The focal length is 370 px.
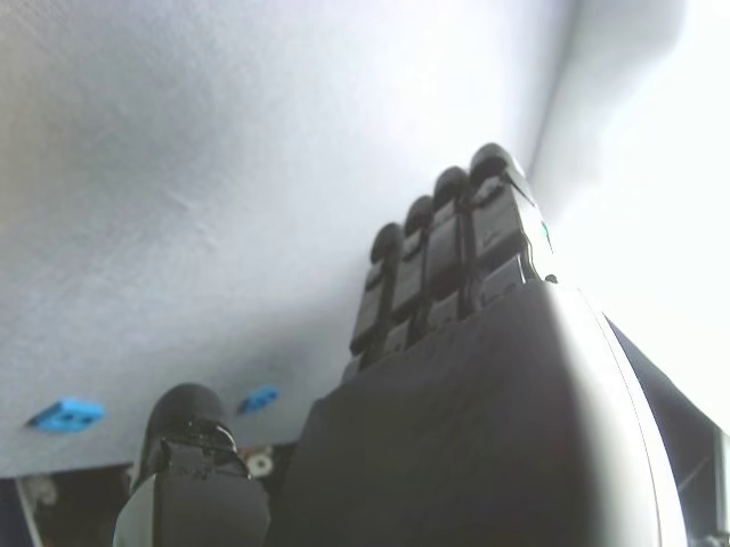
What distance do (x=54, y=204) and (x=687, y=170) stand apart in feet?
1.612

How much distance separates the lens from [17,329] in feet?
0.667

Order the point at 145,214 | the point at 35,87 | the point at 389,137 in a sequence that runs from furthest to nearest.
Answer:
the point at 389,137, the point at 145,214, the point at 35,87

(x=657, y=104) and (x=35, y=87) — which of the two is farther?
(x=657, y=104)

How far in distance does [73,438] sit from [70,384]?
0.088 metres

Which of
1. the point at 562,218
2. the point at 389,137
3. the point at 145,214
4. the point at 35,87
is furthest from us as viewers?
the point at 562,218

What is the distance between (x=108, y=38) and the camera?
0.137 meters

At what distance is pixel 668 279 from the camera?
0.456 meters

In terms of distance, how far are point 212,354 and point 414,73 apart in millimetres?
293

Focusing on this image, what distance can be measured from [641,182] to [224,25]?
42.1 cm

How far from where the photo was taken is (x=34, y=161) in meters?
0.151

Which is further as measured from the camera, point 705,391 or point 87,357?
point 705,391

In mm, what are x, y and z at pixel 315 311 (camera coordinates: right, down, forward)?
(-84, 23, 419)

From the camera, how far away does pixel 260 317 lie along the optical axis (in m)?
0.356

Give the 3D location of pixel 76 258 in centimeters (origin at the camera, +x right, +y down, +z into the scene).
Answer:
(-16.4, -1.7, 19.4)

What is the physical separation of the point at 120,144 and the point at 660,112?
1.399 feet

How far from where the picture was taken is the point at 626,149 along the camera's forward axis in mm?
392

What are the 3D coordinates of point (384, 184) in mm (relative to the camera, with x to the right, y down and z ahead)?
(-5, -91, 316)

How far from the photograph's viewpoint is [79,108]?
0.147 meters

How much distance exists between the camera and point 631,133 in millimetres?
378

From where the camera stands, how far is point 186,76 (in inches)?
6.45

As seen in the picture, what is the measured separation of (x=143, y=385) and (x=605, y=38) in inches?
20.08
